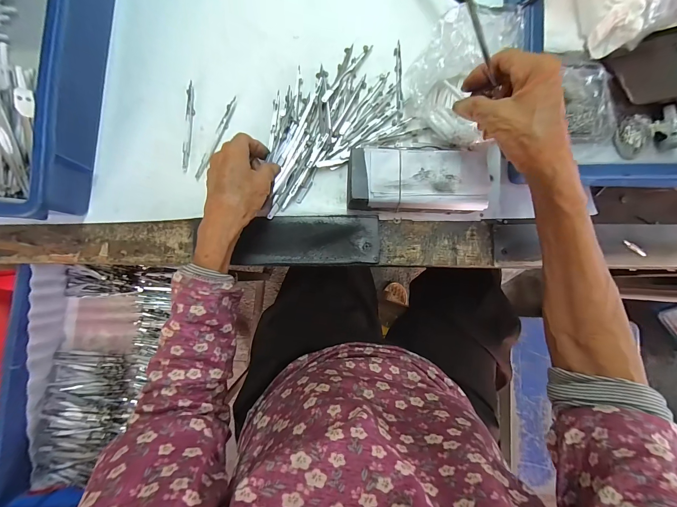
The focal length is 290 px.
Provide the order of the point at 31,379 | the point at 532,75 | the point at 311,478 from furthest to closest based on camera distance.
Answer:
the point at 31,379, the point at 532,75, the point at 311,478

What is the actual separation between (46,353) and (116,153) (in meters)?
0.38

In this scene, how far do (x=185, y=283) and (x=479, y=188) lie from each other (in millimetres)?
314

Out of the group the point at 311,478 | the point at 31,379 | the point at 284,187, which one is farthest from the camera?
the point at 31,379

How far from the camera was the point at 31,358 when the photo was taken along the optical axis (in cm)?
45.8

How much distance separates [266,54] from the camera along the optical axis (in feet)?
1.20

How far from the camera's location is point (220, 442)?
0.902ft

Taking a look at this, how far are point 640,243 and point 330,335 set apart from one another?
419 millimetres

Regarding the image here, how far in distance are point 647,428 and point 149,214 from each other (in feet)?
1.62

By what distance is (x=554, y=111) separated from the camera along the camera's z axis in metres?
0.22

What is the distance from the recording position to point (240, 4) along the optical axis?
0.37 metres

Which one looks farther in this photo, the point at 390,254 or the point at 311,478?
the point at 390,254

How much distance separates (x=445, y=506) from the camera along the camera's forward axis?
0.657 ft

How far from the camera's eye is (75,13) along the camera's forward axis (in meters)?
0.31

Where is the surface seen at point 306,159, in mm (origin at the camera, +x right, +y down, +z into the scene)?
(-38, -112, 341)

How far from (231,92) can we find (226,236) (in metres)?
0.22

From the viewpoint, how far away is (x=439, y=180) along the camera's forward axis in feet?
1.03

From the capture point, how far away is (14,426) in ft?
1.46

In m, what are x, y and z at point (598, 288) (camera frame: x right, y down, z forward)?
(0.214, 0.029, 0.239)

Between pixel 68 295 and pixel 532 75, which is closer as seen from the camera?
pixel 532 75

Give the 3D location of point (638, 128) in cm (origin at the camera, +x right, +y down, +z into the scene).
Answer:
(35.7, -15.0, 34.4)

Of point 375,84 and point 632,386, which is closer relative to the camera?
point 632,386

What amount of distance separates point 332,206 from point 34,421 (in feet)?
1.94
